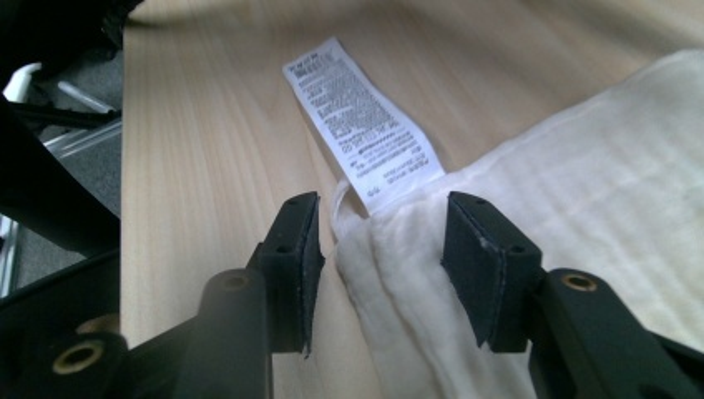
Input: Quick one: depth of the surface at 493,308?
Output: 7.0 cm.
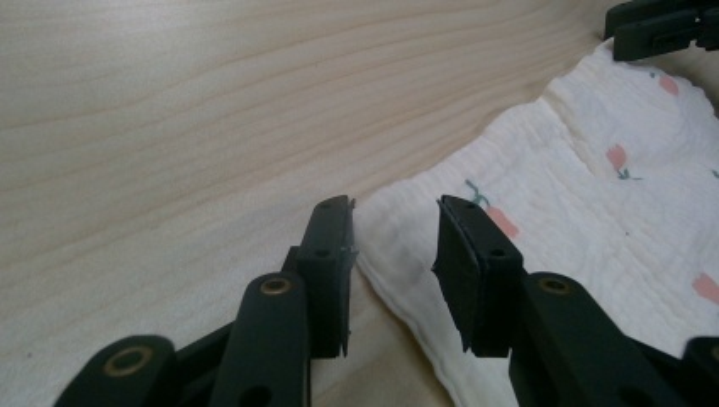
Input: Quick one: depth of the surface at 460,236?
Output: 8.2 cm.
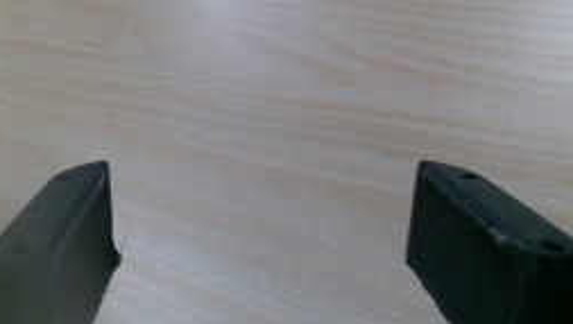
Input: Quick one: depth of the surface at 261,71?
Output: 21.8 cm.
